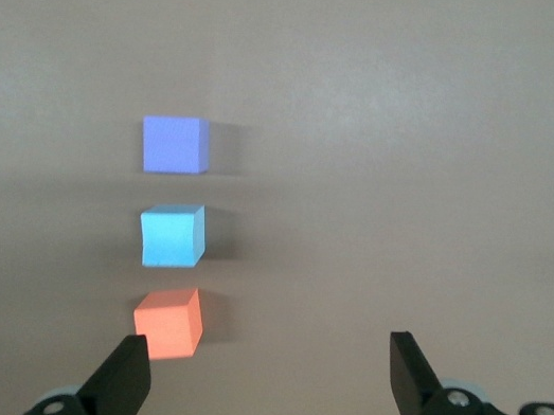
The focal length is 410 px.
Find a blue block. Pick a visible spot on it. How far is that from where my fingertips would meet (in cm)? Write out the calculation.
Where the fingertips would meet: at (270, 340), depth ≈ 16.4 cm
Blue block: at (173, 229), depth ≈ 45.3 cm
Forward = object depth - fingertip depth = 45.3 - 16.4 = 28.9 cm
Right of the fingertips ≈ -12.6 cm
Down from the fingertips ≈ -1.8 cm
Distance = sqrt(forward^2 + right^2 + down^2) = sqrt(28.9^2 + (-12.6)^2 + (-1.8)^2) = 31.6 cm
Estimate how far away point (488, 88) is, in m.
0.505
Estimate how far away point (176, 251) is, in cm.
45.4
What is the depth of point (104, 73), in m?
0.486
